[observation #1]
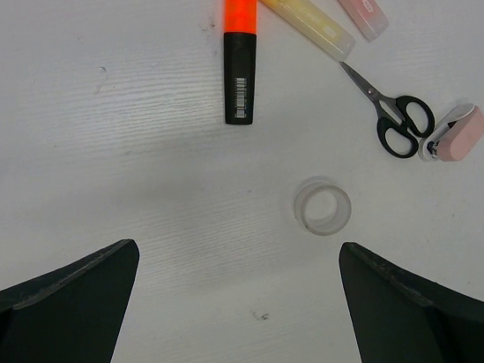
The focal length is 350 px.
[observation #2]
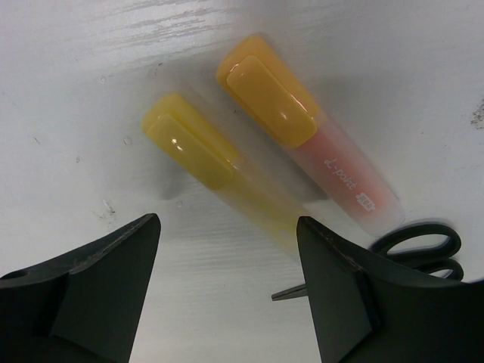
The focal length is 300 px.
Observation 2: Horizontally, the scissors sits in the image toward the right.
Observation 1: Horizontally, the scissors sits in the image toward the right.
